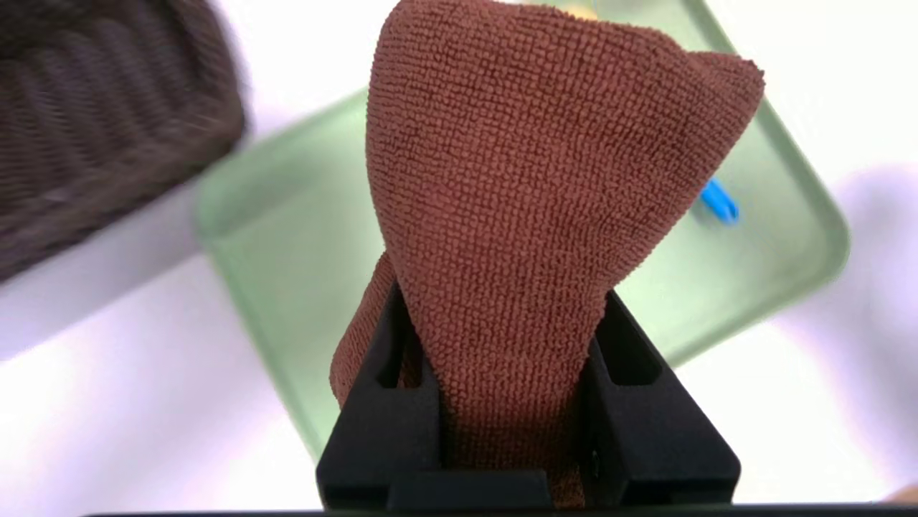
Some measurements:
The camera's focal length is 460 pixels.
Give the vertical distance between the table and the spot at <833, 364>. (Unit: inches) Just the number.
0.0

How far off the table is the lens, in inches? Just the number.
12.5

